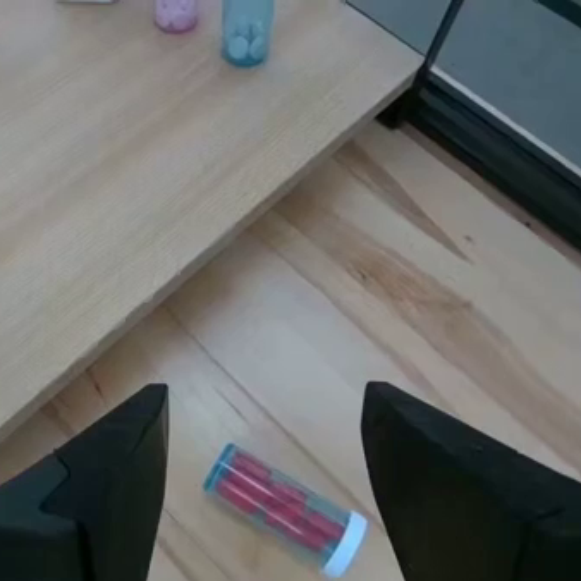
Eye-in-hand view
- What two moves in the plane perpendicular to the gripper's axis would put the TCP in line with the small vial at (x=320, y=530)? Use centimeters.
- 3.0 centimeters to the right, then 10.0 centimeters down
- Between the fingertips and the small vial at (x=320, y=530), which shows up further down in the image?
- the small vial at (x=320, y=530)
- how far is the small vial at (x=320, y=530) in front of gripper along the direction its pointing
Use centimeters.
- 7.7 centimeters
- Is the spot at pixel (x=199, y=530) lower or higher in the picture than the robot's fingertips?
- lower
